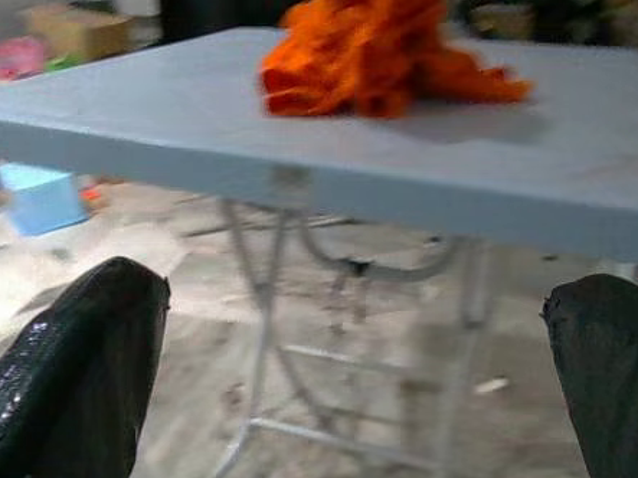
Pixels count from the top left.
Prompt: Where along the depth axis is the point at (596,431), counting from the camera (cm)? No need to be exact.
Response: 8 cm

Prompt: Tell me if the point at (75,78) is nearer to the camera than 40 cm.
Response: no

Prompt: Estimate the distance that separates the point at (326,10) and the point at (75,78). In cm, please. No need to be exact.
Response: 33 cm

